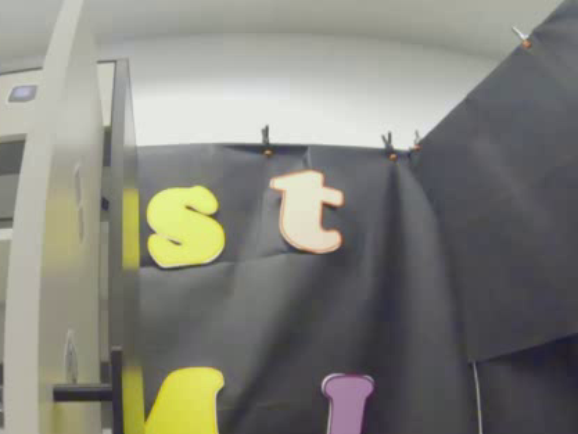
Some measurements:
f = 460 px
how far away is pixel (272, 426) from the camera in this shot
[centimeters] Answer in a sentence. From where the picture was taken, pixel (272, 426) is about 82.7 centimeters away.
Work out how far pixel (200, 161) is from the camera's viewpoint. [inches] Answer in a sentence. Looking through the camera, pixel (200, 161) is about 46.2 inches away.
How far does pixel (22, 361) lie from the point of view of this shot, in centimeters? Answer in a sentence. Seen from the camera, pixel (22, 361) lies at a depth of 13.7 centimeters.
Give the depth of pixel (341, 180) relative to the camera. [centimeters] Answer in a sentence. The z-distance from the camera to pixel (341, 180) is 120.5 centimeters.
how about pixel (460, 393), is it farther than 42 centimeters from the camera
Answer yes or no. yes
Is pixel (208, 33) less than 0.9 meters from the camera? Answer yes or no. no
